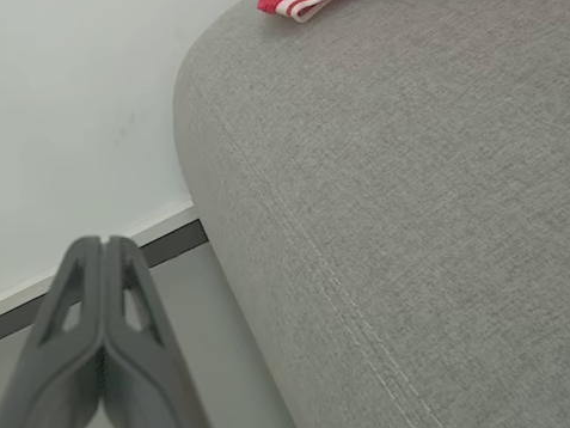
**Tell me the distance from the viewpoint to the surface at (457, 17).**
32.6 cm

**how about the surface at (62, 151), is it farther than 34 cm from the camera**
Yes

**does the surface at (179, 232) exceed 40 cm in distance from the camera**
Yes

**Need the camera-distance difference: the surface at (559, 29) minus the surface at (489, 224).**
4.8 cm

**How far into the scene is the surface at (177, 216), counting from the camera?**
75.3 cm

